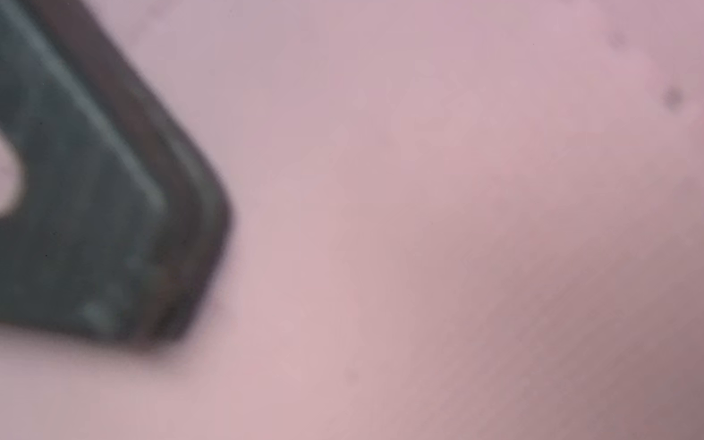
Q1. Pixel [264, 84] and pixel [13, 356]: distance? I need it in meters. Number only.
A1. 0.038

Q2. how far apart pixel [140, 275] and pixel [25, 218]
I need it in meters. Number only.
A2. 0.012

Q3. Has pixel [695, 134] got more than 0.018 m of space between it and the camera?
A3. Yes.

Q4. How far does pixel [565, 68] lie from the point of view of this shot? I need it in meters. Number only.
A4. 0.045

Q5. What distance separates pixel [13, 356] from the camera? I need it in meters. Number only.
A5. 0.070

